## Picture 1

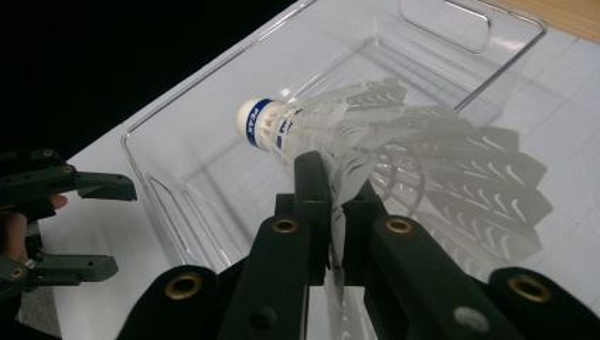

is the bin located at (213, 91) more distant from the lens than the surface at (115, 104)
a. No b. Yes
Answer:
a.
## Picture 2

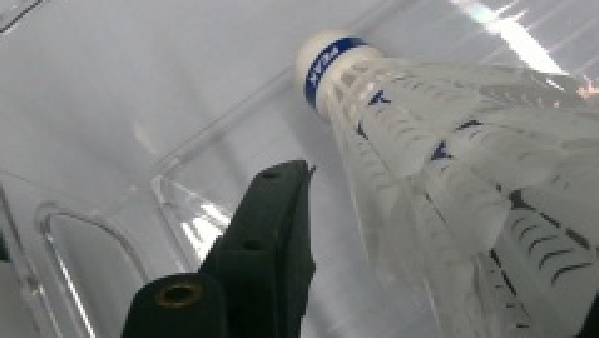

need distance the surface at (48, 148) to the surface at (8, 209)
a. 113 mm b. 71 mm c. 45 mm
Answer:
a.
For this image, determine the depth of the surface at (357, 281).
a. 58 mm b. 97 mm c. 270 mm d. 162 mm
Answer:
d.
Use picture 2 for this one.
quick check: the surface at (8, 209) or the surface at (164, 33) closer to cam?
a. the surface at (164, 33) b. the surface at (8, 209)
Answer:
b.
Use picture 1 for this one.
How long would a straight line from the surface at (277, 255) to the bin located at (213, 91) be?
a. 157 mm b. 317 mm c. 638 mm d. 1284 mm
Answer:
b.
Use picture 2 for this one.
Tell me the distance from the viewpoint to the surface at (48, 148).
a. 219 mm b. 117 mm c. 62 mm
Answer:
a.
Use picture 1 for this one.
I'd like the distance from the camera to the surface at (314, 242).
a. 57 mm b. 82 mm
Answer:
b.
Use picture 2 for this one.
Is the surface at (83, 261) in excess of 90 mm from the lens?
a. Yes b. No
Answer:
a.
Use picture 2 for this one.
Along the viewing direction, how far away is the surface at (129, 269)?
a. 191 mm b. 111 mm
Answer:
a.
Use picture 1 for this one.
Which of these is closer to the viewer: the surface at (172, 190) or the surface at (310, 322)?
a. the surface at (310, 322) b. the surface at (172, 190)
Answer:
a.
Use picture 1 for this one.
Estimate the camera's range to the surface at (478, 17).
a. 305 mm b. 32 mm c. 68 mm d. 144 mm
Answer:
a.
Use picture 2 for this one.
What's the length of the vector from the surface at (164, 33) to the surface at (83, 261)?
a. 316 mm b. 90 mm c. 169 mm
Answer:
b.
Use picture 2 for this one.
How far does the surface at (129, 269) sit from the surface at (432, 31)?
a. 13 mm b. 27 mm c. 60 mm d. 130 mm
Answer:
d.
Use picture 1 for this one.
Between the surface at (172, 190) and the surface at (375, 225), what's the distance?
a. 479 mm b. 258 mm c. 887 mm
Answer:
b.
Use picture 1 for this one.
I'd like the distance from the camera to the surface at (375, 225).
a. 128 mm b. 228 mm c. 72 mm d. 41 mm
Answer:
c.
